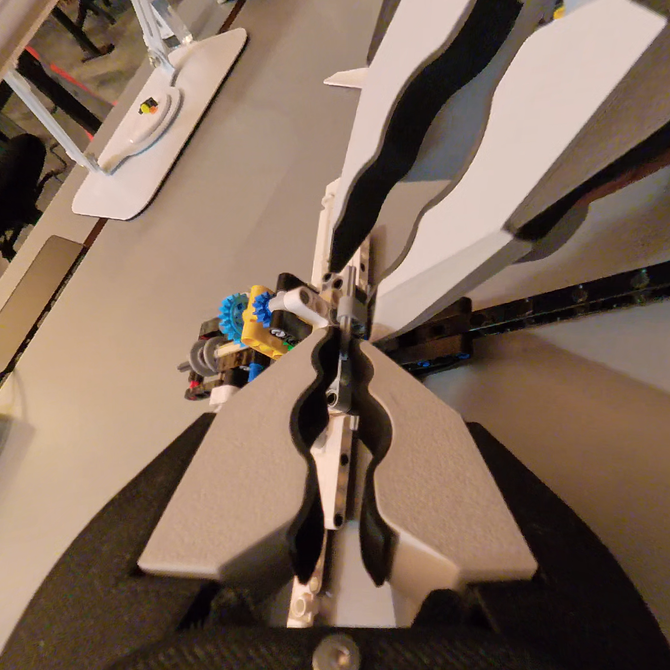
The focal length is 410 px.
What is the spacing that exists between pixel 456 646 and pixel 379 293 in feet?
0.324

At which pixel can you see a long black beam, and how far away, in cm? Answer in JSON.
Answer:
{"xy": [585, 297], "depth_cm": 14.6}

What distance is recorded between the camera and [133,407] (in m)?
0.270

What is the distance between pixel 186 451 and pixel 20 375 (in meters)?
0.386

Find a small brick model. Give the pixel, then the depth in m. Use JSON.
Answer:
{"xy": [259, 323], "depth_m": 0.157}

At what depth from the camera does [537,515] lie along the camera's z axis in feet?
0.226

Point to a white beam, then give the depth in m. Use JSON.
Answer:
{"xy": [335, 476], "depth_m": 0.157}

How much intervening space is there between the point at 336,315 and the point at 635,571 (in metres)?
0.125

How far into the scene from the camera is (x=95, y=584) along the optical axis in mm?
59

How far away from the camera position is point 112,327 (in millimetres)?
329

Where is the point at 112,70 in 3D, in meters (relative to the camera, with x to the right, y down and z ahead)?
(-1.706, -1.993, 3.451)

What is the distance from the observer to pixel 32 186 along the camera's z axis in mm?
1793

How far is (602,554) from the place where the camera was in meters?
0.062

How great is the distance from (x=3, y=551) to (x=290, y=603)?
0.812ft

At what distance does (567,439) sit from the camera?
13.7 centimetres

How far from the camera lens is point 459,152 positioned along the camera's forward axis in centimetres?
15.3

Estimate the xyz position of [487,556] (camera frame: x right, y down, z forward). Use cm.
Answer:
(2.5, 3.6, 6.2)

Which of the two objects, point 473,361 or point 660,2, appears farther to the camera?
point 473,361

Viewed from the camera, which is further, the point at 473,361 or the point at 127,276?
the point at 127,276

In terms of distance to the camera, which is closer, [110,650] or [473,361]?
[110,650]
